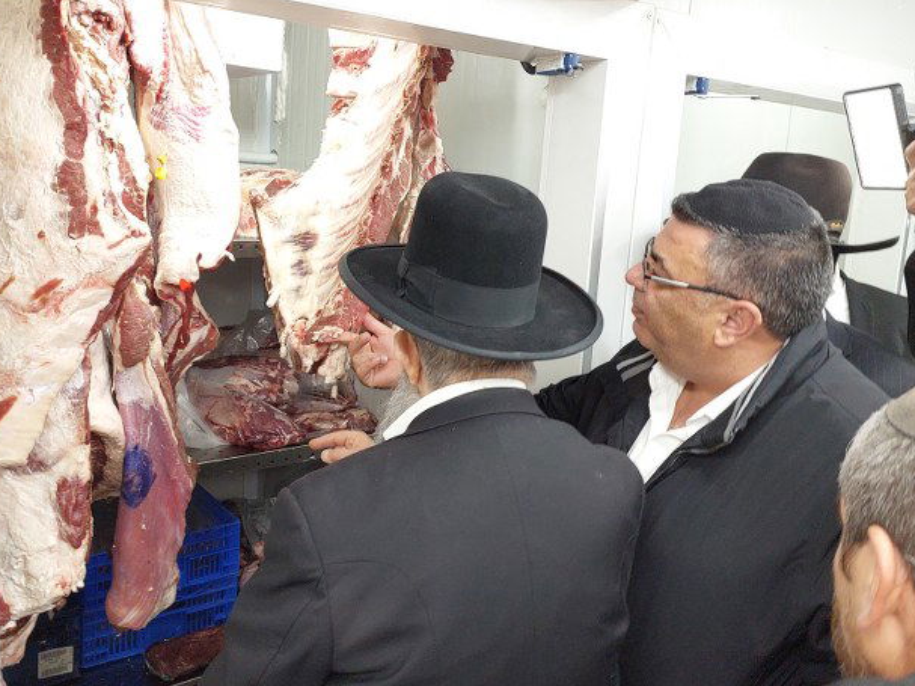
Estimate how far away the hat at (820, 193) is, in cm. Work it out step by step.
Endpoints: (766, 152), (884, 250)
Physical span ≈ 27.3 cm
Apparent span = sqrt((884 - 766)^2 + (250 - 152)^2) = 153 px
Focal length ≈ 800 px
Depth = focal length * physical span / apparent span = 800 * 27.3 / 153 = 142.7 cm
